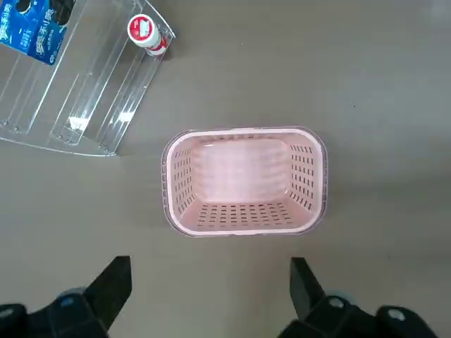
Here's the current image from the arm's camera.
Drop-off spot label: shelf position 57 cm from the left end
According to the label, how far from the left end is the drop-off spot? The label puts the drop-off spot 57 cm from the left end.
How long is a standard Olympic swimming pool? An Olympic swimming pool is 50 metres long.
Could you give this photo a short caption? A pink basket sits on a plain grey surface between two black gripper fingers, with a clear bin in the corner.
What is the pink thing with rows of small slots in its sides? It is a small basket.
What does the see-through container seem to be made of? Clear plastic
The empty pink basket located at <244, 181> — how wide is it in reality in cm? Roughly 19.9 cm.
